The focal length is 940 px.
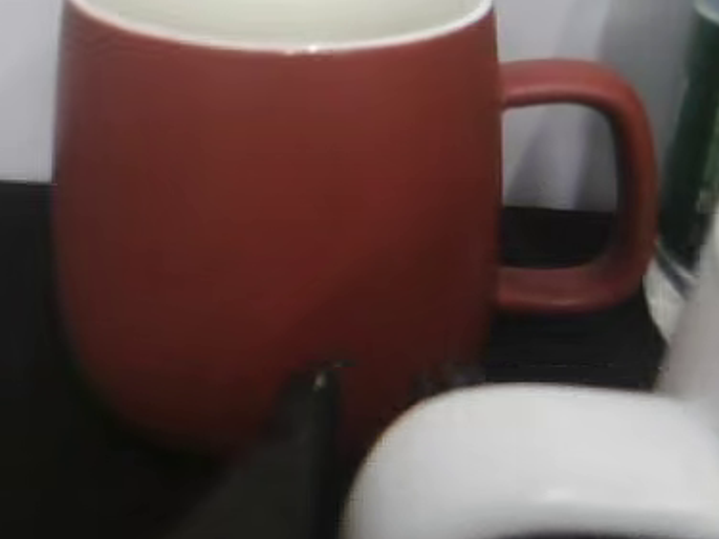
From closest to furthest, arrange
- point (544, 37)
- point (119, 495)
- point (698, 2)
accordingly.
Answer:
point (119, 495) < point (698, 2) < point (544, 37)

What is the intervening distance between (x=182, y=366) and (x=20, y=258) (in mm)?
92

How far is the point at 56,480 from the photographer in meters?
0.169

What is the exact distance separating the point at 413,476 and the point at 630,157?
12.9cm

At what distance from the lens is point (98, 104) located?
15.0cm

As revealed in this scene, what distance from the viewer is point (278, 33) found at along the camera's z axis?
203mm

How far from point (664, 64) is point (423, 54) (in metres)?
0.131

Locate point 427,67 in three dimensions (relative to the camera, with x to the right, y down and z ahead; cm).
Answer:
(1.1, -3.2, 14.7)

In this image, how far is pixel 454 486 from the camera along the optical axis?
7.4 cm

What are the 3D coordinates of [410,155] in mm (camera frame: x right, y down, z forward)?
(8, -18, 150)

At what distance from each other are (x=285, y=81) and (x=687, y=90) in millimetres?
99

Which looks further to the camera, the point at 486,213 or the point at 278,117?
the point at 486,213

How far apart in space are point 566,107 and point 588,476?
0.202m

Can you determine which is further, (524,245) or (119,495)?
(524,245)

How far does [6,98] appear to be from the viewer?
0.859 feet

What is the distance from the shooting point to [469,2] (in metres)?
0.172

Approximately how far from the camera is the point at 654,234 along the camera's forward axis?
0.195m

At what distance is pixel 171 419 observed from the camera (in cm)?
16.7

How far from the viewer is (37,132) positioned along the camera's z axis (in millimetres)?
267

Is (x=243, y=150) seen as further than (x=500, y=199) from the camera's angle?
No

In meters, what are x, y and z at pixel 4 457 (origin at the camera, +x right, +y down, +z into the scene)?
(-0.063, 0.033, 0.173)

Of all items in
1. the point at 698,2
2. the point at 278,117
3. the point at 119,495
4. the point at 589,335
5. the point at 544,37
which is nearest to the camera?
the point at 278,117

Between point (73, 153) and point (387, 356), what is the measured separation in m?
0.064
